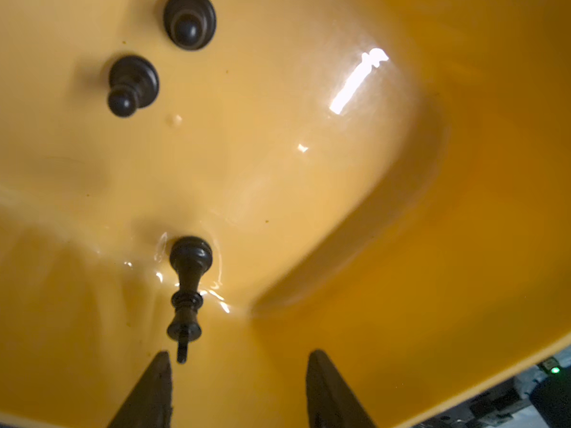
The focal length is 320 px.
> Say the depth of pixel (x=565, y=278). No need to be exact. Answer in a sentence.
Pixel (x=565, y=278) has a depth from the camera of 11 cm.
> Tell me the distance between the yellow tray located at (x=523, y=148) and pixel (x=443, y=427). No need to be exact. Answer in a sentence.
In the real scene, the yellow tray located at (x=523, y=148) and pixel (x=443, y=427) are separated by 27 cm, point to point.
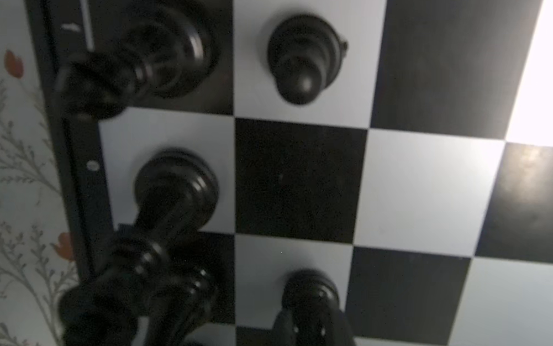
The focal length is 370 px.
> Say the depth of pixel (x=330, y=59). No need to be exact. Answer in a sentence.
Pixel (x=330, y=59) has a depth from the camera of 7 cm.
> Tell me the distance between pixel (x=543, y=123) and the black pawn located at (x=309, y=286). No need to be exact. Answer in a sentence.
In the real scene, pixel (x=543, y=123) and the black pawn located at (x=309, y=286) are separated by 7 cm, point to point.
